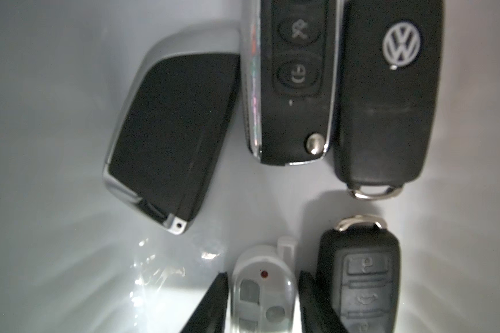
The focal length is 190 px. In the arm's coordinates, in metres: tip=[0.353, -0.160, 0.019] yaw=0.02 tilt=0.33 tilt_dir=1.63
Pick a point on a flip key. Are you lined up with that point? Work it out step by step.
Flip key: at (289, 80)
Where the gripper would land: (267, 282)
Offset right in the picture ~ 0.009 m
Offset up in the picture ~ 0.083 m
Picture right, in the arm's axes = (cos(yaw), sin(yaw)) = (cos(0.02), sin(0.02)) = (1.000, 0.020)
Picture up, in the arm's axes = (-sin(yaw), cos(yaw)) = (-0.020, 1.000)
Move = offset right * picture right + offset up * picture up = 0.009 * (1.000, 0.020) + 0.083 * (-0.020, 1.000) = (0.007, 0.083) m
Target = tip + move = (0.353, -0.160) + (0.007, 0.083) = (0.360, -0.077) m
Distance to move = sqrt(0.007**2 + 0.083**2) = 0.083 m
Lined up (within 0.02 m)? 0.083 >= 0.02, so no
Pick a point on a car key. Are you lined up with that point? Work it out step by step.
Car key: at (264, 300)
Where the gripper would land: (267, 282)
Offset right in the picture ~ -0.001 m
Offset up in the picture ~ 0.003 m
Picture right, in the arm's axes = (cos(yaw), sin(yaw)) = (cos(0.02), sin(0.02)) = (1.000, 0.020)
Picture up, in the arm's axes = (-sin(yaw), cos(yaw)) = (-0.020, 1.000)
Move = offset right * picture right + offset up * picture up = -0.001 * (1.000, 0.020) + 0.003 * (-0.020, 1.000) = (-0.001, 0.003) m
Target = tip + move = (0.353, -0.160) + (-0.001, 0.003) = (0.352, -0.157) m
Distance to move = sqrt((-0.001)**2 + 0.003**2) = 0.003 m
Lined up (within 0.02 m)? 0.003 < 0.02, so yes
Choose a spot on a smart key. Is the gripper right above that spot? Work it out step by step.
Smart key: at (173, 140)
Where the gripper would land: (267, 282)
Offset right in the picture ~ -0.036 m
Offset up in the picture ~ 0.065 m
Picture right, in the arm's axes = (cos(yaw), sin(yaw)) = (cos(0.02), sin(0.02)) = (1.000, 0.020)
Picture up, in the arm's axes = (-sin(yaw), cos(yaw)) = (-0.020, 1.000)
Move = offset right * picture right + offset up * picture up = -0.036 * (1.000, 0.020) + 0.065 * (-0.020, 1.000) = (-0.037, 0.064) m
Target = tip + move = (0.353, -0.160) + (-0.037, 0.064) = (0.316, -0.096) m
Distance to move = sqrt((-0.037)**2 + 0.064**2) = 0.074 m
Lined up (within 0.02 m)? 0.074 >= 0.02, so no
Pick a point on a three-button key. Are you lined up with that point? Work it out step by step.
Three-button key: at (358, 286)
Where the gripper would land: (267, 282)
Offset right in the picture ~ 0.037 m
Offset up in the picture ~ 0.008 m (measured in the arm's xy plane; from this camera angle, the point appears below the landing spot)
Picture right, in the arm's axes = (cos(yaw), sin(yaw)) = (cos(0.02), sin(0.02)) = (1.000, 0.020)
Picture up, in the arm's axes = (-sin(yaw), cos(yaw)) = (-0.020, 1.000)
Move = offset right * picture right + offset up * picture up = 0.037 * (1.000, 0.020) + 0.008 * (-0.020, 1.000) = (0.037, 0.009) m
Target = tip + move = (0.353, -0.160) + (0.037, 0.009) = (0.390, -0.151) m
Distance to move = sqrt(0.037**2 + 0.009**2) = 0.038 m
Lined up (within 0.02 m)? 0.038 >= 0.02, so no
